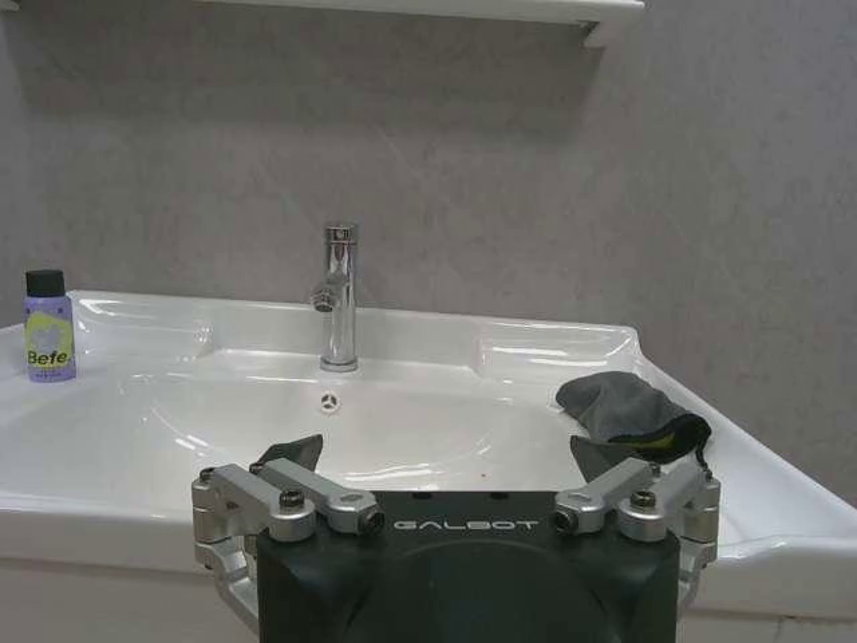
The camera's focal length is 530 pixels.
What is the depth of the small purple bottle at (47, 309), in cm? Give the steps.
Actual size ≈ 12.5 cm
Edge pixels: (45, 269), (52, 382)
Size in pixels = √((52 - 45)² + (382 - 269)²) = 113 px
Distance = focal length × actual size / size in pixels = 530 × 12.5 / 113 = 58.6 cm
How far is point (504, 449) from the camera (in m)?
0.609
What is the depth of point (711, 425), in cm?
48.7
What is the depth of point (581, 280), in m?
0.736
